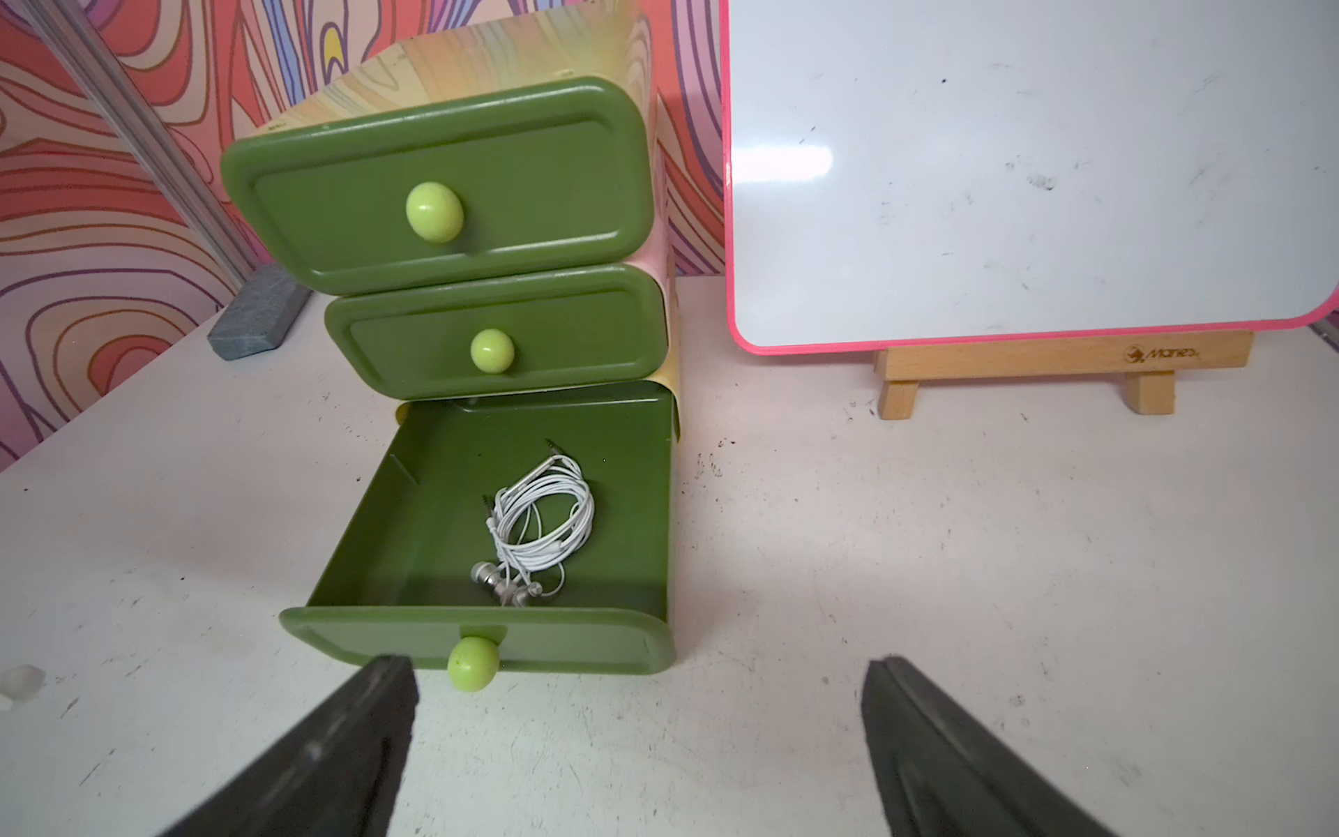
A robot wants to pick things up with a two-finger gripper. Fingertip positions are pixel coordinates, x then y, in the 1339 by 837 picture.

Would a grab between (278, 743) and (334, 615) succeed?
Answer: No

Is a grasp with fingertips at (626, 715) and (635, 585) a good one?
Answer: No

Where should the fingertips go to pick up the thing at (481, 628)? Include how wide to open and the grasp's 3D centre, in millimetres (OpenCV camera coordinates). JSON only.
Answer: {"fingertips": [[465, 729], [492, 602]], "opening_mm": 58, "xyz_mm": [-86, 117, 242]}

